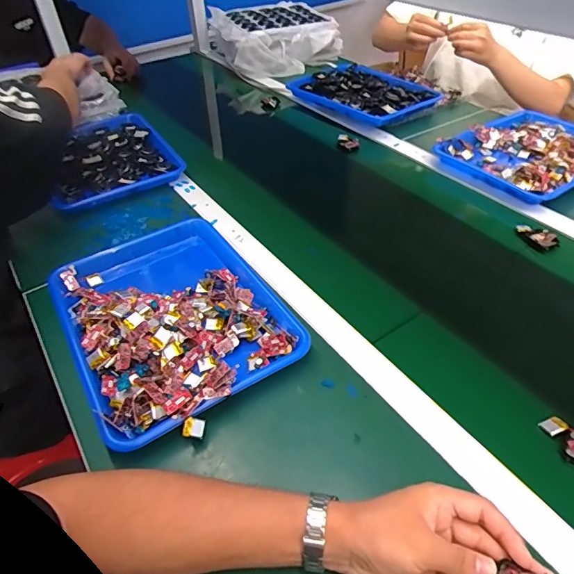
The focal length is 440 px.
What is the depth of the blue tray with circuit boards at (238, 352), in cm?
59.0
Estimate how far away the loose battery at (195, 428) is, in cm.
45.7
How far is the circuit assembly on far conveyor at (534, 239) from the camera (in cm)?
68.7
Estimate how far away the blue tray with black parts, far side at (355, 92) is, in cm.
109.8
